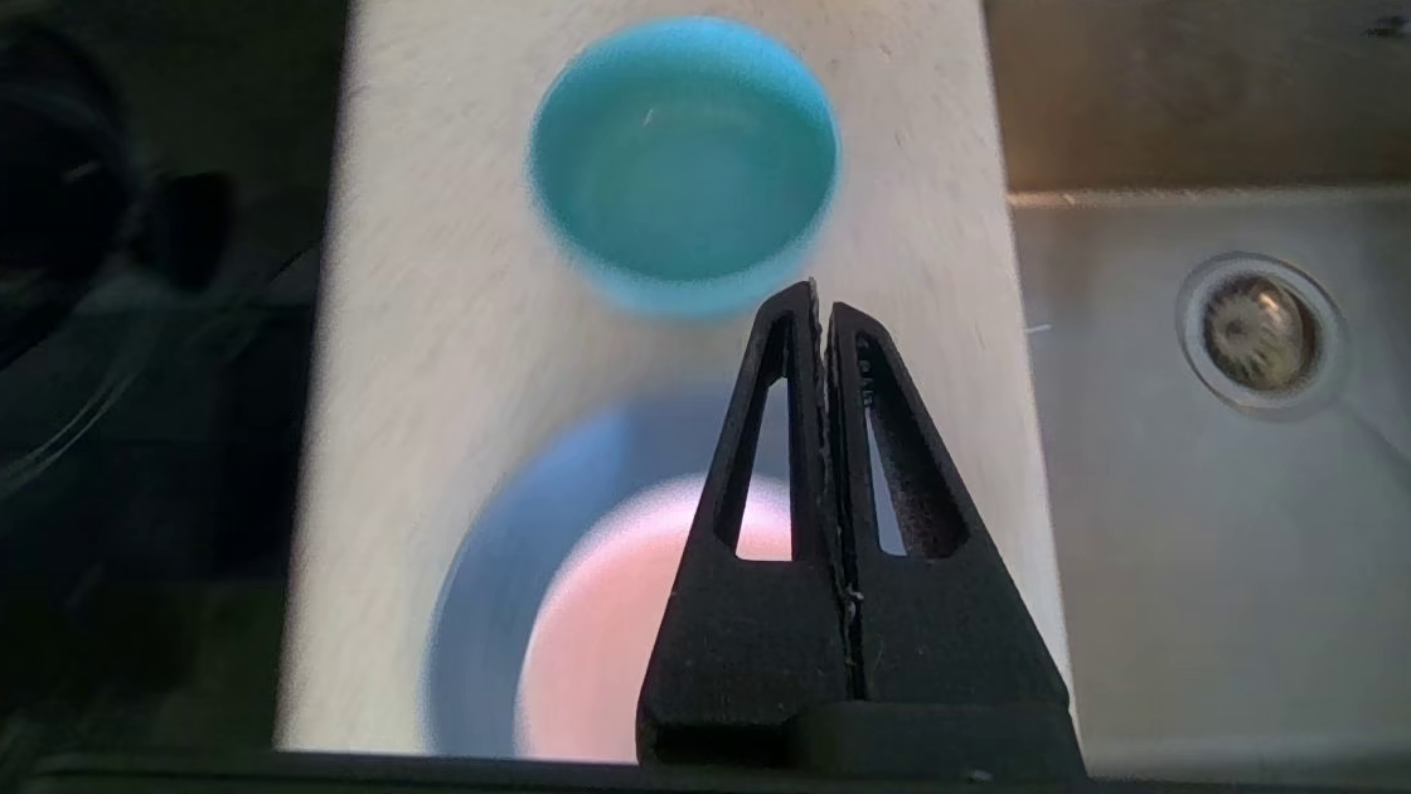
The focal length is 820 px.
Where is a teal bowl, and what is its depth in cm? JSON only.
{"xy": [685, 136], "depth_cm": 31.2}
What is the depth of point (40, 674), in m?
0.259
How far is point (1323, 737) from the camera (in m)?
0.487
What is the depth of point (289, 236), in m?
0.304
